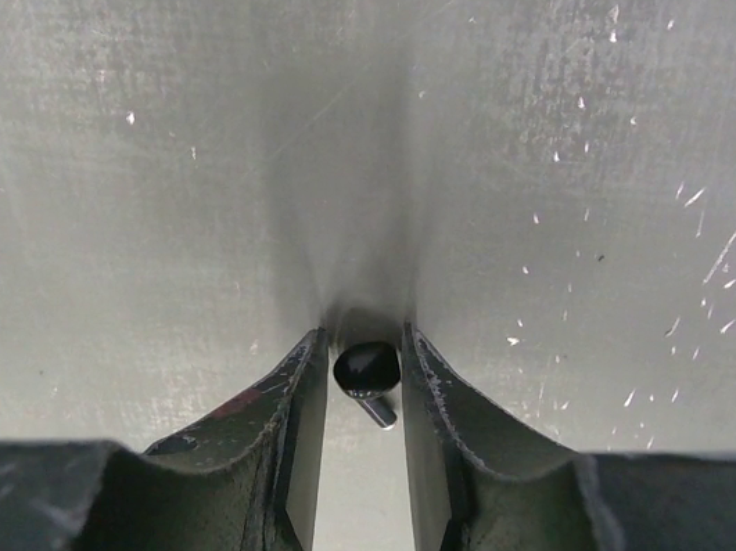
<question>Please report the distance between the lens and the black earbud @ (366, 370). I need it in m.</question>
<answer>Approximately 0.150 meters.</answer>
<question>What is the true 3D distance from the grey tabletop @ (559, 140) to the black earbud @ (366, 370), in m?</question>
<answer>Best guess: 0.077 meters.</answer>
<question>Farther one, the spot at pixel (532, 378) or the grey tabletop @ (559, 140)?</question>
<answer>It's the spot at pixel (532, 378).</answer>
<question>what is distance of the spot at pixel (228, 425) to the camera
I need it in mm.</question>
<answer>83 millimeters, roughly.</answer>
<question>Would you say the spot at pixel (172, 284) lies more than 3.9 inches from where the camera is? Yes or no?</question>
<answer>Yes.</answer>
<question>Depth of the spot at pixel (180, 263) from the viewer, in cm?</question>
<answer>14.3 centimeters or so.</answer>
